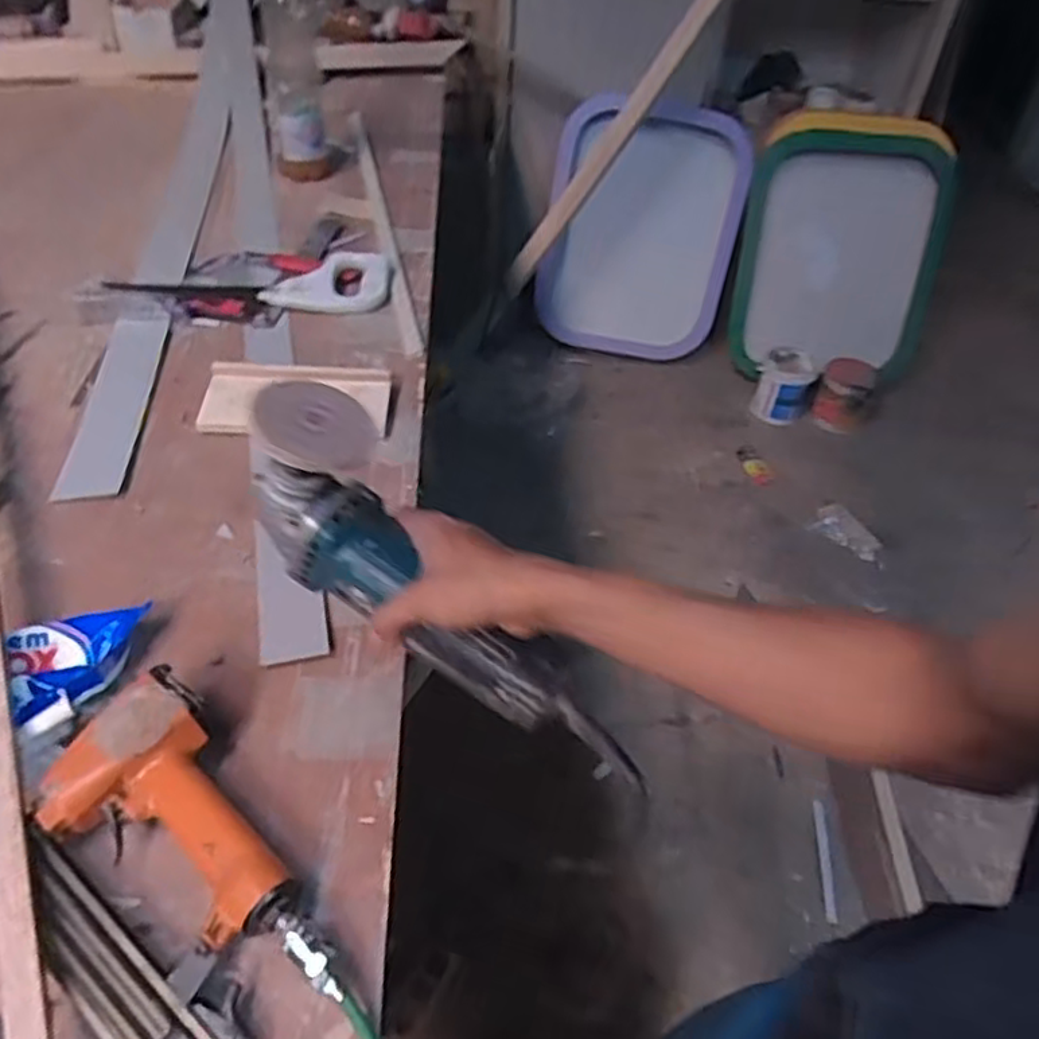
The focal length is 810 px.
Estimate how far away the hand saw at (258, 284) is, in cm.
107.0
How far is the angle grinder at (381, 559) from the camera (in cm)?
52.3
